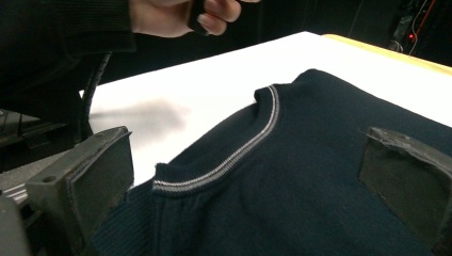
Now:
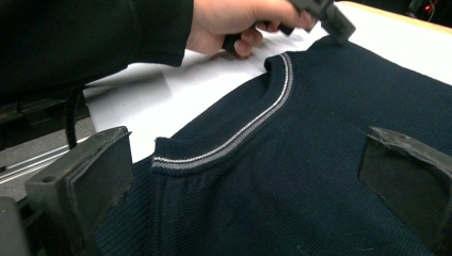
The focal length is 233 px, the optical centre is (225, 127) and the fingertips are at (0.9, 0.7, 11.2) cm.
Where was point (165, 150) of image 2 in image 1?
[164, 175]
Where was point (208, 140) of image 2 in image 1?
[202, 165]
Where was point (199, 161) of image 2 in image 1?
[194, 184]
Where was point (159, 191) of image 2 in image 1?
[158, 211]
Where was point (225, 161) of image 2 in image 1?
[217, 184]
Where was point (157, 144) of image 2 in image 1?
[157, 169]
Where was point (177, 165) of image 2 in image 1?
[175, 187]
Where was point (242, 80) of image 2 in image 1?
[234, 109]
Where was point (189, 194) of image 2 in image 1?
[184, 213]
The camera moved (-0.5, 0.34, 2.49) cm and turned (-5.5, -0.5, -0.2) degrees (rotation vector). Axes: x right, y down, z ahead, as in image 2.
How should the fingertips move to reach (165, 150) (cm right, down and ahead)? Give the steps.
Match in image 1: (164, 175)
Lens distortion: small
Without the rotation = (164, 175) rotated by (5.5, 0.5, 0.2) degrees = (167, 152)
Disparity in x = 167 − 165 = 2 px, too small to triangulate
Depth by eye ≈ 15.1 cm
Right of the camera = (x − centre x) × depth / focal length = (165 − 225) × 15.1 / 233 = -3.9 cm
Down from the camera = (y − centre y) × depth / focal length = (150 − 127) × 15.1 / 233 = 1.5 cm
Offset = (right, down, depth) − fingertips = (-3.9, 1.5, 15.1) − (0.9, 0.7, 11.2) = (-4.8, 0.8, 3.9) cm
Between the fingers? no
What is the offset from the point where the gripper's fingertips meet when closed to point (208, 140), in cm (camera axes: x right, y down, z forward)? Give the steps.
Match in image 1: (202, 165)
Lens distortion: small
Without the rotation = (202, 165) rotated by (5.5, 0.5, 0.2) degrees = (204, 142)
Disparity in x = 204 − 208 = -4 px, too small to triangulate
Depth by eye ≈ 17.4 cm
Right of the camera = (x − centre x) × depth / focal length = (208 − 225) × 17.4 / 233 = -1.3 cm
Down from the camera = (y − centre y) × depth / focal length = (140 − 127) × 17.4 / 233 = 1.0 cm
Offset = (right, down, depth) − fingertips = (-1.3, 1.0, 17.4) − (0.9, 0.7, 11.2) = (-2.2, 0.3, 6.2) cm
Between the fingers? no
